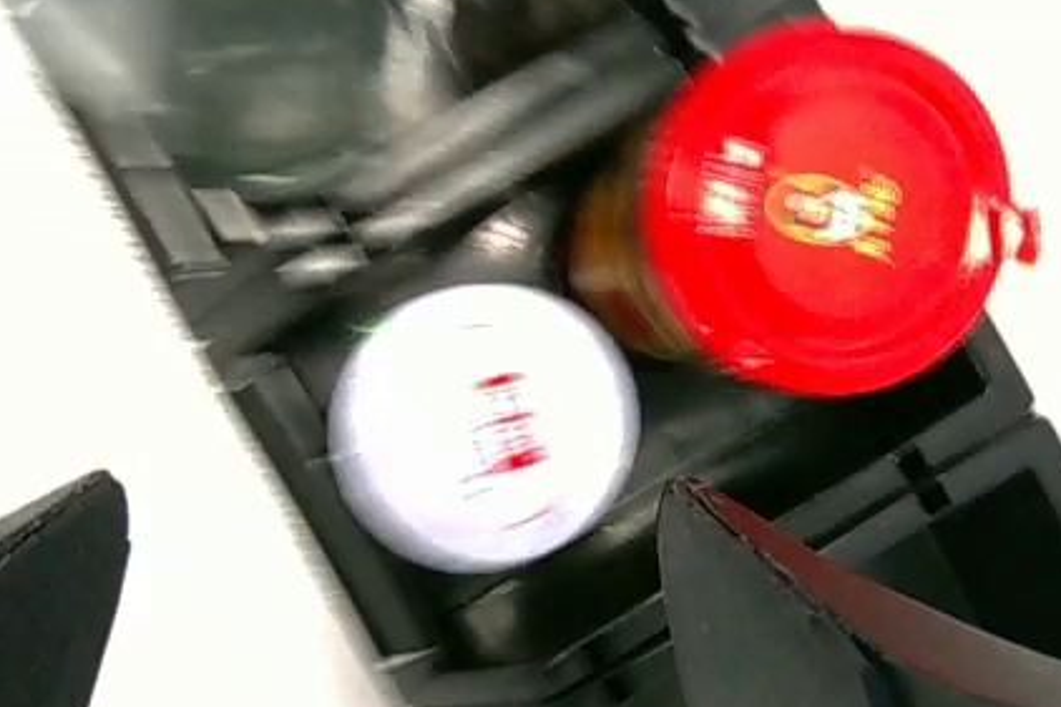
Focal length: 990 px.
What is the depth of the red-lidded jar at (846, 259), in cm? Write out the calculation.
Real size: about 6.8 cm
Endpoints: (674, 101), (948, 353)
Apparent size = sqrt((948 - 674)^2 + (353 - 101)^2) = 372 px
Depth = focal length * real size / apparent size = 990 * 6.8 / 372 = 18.1 cm
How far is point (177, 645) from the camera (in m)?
0.313
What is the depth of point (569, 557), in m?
0.285
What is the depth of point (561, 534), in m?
0.216
